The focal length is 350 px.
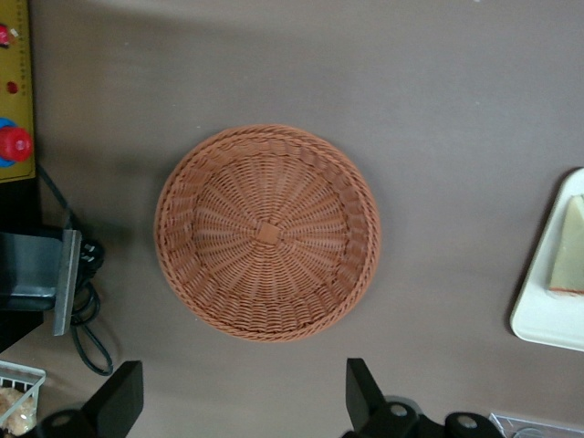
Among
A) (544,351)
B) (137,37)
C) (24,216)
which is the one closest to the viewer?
(137,37)

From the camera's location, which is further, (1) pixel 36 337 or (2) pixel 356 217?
(1) pixel 36 337

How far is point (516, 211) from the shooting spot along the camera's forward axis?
49.1cm

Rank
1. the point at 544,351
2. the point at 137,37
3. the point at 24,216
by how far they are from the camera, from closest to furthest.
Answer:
the point at 137,37 < the point at 24,216 < the point at 544,351

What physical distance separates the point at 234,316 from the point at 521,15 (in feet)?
1.759

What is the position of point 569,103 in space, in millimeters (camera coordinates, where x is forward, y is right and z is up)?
(455, 356, 155)

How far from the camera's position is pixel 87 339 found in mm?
562

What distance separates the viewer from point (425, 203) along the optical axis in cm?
49.2

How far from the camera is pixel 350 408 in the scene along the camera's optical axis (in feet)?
0.454

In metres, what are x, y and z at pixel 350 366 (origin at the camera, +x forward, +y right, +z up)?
(0.140, 0.022, -0.057)

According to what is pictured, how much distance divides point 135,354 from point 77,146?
33.1 cm

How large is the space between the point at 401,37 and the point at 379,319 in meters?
0.392

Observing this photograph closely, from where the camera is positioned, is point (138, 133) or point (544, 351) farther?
point (544, 351)

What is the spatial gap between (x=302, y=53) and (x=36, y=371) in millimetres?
646

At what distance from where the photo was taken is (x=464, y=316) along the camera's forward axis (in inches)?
20.96

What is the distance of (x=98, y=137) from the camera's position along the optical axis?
48.4 centimetres

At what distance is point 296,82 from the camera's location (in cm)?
45.9

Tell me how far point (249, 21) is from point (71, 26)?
23.0 cm

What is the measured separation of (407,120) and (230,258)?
1.004ft

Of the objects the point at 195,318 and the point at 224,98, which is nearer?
the point at 224,98

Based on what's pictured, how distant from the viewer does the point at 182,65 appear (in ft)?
1.505

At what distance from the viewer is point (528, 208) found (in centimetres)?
49.0

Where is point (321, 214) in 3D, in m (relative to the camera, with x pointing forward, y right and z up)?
(0.485, 0.037, 0.012)
